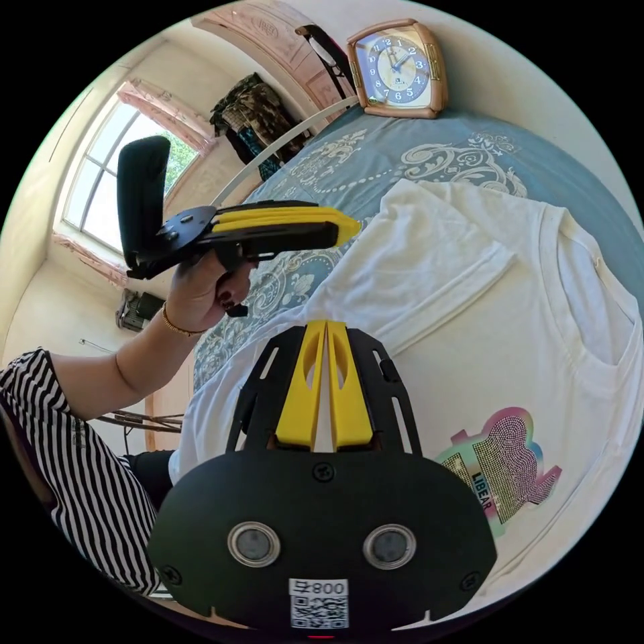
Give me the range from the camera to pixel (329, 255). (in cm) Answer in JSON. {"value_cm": 28.5}
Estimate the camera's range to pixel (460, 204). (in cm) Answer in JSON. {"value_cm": 15.6}
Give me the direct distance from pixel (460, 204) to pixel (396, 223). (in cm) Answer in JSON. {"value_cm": 8.4}
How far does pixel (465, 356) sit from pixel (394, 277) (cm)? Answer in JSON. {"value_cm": 10.1}
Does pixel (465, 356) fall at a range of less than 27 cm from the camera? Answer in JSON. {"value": true}
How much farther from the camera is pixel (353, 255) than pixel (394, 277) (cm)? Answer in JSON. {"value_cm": 3.0}
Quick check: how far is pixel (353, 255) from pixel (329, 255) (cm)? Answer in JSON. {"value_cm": 8.6}
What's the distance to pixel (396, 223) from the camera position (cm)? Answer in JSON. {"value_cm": 19.4}
